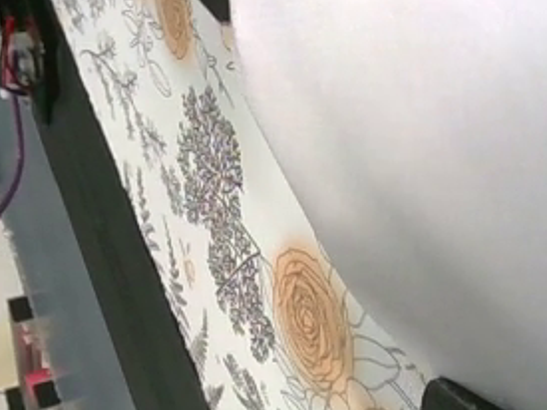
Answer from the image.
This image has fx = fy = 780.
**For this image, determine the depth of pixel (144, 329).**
Approximately 36.7 cm.

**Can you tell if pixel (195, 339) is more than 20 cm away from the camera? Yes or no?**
Yes

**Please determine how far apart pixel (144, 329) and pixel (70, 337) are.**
27.0 cm

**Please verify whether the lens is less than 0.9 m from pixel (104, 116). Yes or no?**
Yes

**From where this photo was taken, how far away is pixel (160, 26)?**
Its depth is about 25.7 cm.

